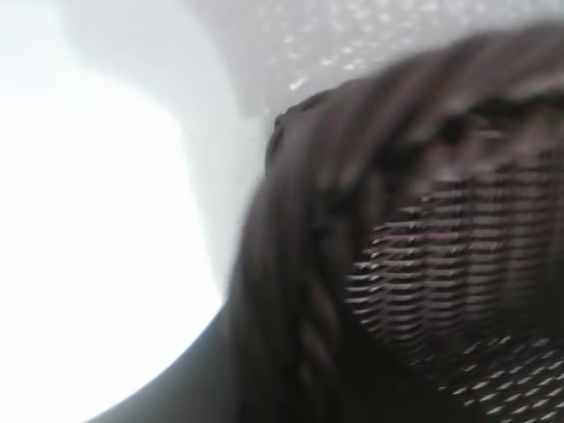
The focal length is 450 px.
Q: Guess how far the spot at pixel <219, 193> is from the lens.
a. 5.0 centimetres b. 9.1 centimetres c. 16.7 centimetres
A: c.
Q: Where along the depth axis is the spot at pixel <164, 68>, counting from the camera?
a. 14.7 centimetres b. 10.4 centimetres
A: a.
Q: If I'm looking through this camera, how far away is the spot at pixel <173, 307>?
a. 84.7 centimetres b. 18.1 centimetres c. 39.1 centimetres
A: b.
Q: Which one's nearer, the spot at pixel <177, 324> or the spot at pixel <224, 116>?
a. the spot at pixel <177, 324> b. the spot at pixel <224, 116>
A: b.
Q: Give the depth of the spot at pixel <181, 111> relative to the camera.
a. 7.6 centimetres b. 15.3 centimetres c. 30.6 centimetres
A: b.
